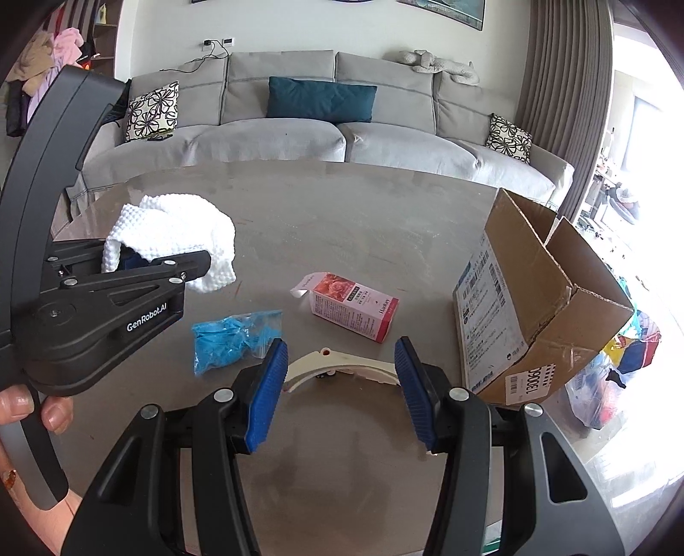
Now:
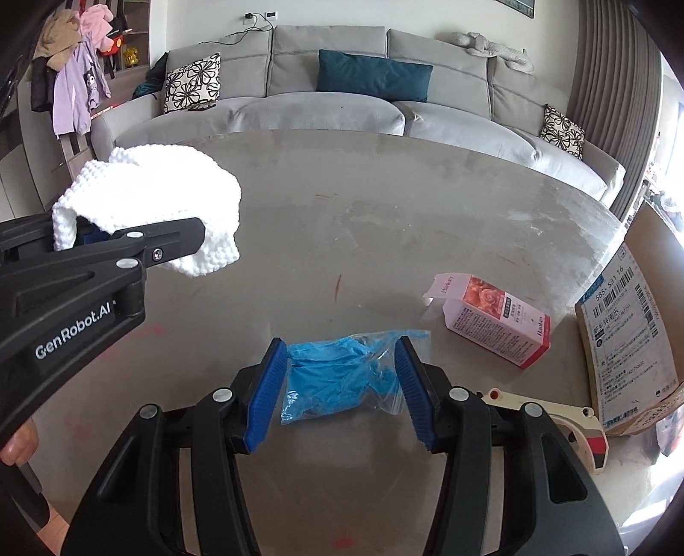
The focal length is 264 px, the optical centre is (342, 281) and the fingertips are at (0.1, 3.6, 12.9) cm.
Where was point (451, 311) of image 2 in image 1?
[311, 299]
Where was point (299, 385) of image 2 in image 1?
[204, 348]
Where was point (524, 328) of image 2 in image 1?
[365, 308]
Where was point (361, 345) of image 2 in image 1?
[237, 321]
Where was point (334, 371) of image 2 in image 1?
[223, 338]
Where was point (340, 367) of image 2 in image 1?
[226, 335]
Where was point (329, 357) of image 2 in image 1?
[219, 329]
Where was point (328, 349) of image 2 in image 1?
[217, 325]
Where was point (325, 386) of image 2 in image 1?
[219, 347]
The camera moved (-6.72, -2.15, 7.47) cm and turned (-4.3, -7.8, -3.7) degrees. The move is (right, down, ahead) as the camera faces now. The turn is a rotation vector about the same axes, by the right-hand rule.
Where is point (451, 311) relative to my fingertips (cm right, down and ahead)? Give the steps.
In image 1: (311, 299)
Lens distortion: too large to triangulate
Depth by eye ≈ 16.0 cm
Right of the camera ≈ 7.1 cm
Down from the camera ≈ 1.9 cm
Offset = (right, down, depth) - fingertips = (7.1, 1.9, 16.0) - (0.1, 3.6, 12.9) = (7.0, -1.7, 3.1) cm
Is that point where the fingertips would close? no
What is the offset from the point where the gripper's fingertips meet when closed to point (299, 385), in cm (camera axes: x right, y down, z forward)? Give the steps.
In image 1: (204, 348)
Lens distortion: large, but it has little effect on this depth
With the camera's turn undone = (204, 348) rotated by (4.3, 7.8, 3.7) degrees = (245, 317)
Disparity in y = 317 - 385 = -68 px
Pixels from centre = 317 - 281 = 36 px
Depth = (focal length * move down - pixels from centre * move ahead) / disparity = (264 * (-2.15) - 36 * 7.47) / (-68) = (-567.6 - 268.92) / (-68) = -836.52 / (-68) = 12.3 cm
Right of the camera ≈ -2.1 cm
Down from the camera ≈ 5.2 cm
Offset = (right, down, depth) - fingertips = (-2.1, 5.2, 12.3) - (0.1, 3.6, 12.9) = (-2.2, 1.6, -0.6) cm
Is that point where the fingertips would close? maybe
